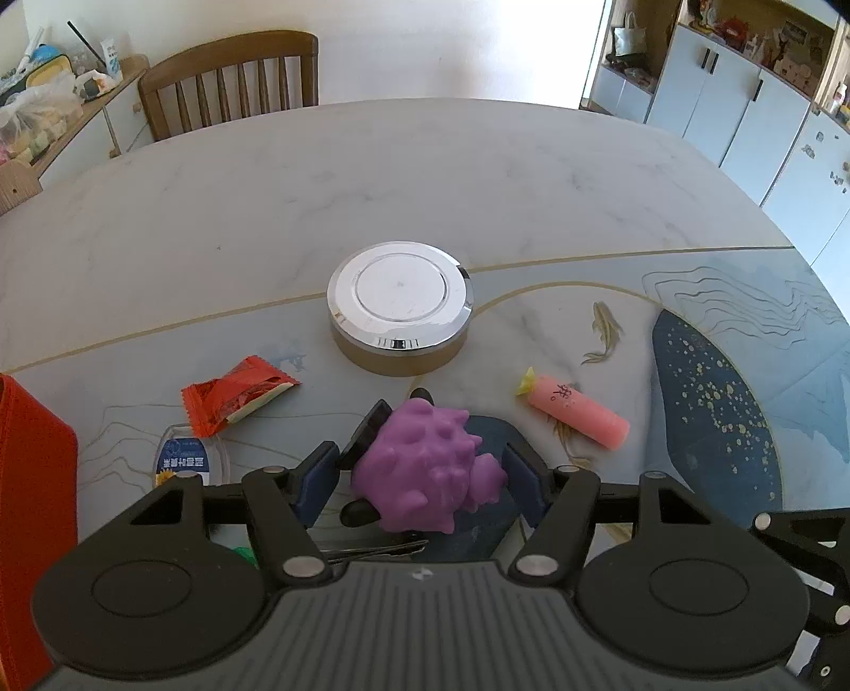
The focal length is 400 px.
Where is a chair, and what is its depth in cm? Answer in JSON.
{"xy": [232, 51], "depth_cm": 65.7}
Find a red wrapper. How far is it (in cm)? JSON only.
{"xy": [233, 394], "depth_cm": 16.9}
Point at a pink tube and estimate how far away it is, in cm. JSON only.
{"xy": [577, 415], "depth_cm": 17.9}
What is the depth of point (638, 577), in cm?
5.1
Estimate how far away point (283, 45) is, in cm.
67.6
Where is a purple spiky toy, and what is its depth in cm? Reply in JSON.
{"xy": [428, 468], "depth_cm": 12.6}
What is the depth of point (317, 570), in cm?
5.7
